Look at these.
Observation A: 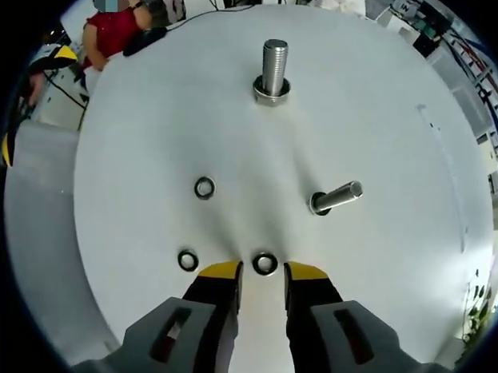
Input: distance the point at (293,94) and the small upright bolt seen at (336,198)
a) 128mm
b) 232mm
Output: a) 128mm
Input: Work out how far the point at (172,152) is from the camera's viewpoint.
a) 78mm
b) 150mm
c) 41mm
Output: b) 150mm
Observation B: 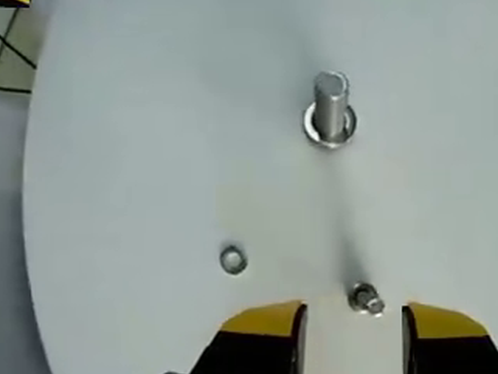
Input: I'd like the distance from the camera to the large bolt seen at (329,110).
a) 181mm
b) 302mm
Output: a) 181mm
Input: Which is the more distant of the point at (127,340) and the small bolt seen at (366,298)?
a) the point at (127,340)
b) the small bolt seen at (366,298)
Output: a) the point at (127,340)
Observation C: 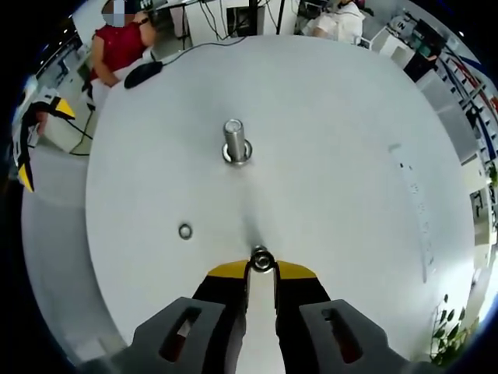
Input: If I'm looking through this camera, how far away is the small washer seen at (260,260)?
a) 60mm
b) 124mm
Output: b) 124mm
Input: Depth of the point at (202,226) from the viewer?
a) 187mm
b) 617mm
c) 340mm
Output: a) 187mm
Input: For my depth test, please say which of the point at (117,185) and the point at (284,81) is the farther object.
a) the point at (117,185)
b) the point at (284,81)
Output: b) the point at (284,81)
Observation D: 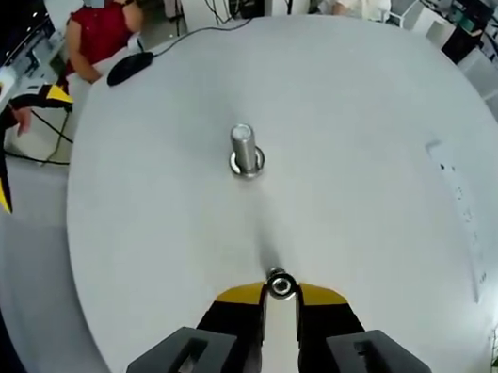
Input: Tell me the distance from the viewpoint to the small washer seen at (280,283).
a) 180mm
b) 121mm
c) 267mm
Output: b) 121mm
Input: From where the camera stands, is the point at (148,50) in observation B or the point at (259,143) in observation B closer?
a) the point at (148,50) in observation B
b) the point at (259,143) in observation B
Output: b) the point at (259,143) in observation B
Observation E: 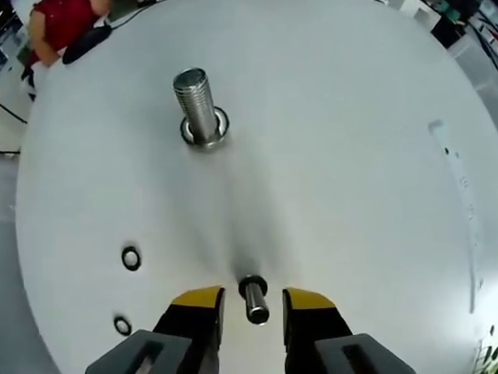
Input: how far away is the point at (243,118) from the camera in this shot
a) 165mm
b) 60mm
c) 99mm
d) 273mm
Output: a) 165mm
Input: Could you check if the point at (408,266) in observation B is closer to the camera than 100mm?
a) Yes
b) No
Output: b) No
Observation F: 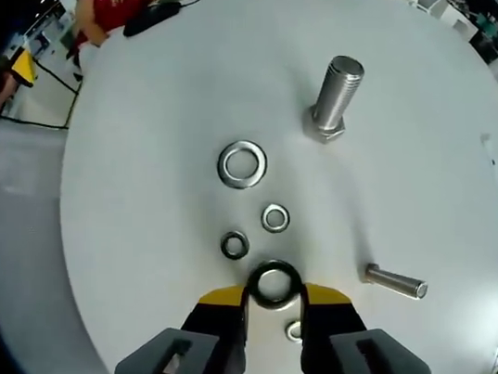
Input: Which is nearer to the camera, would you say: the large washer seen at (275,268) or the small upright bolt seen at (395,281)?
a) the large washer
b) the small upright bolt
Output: b) the small upright bolt
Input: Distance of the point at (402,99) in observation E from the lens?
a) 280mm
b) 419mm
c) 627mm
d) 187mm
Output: d) 187mm
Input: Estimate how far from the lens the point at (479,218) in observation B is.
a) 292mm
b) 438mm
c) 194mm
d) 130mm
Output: c) 194mm
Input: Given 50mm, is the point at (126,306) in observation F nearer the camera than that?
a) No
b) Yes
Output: a) No
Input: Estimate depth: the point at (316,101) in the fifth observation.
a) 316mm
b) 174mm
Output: b) 174mm
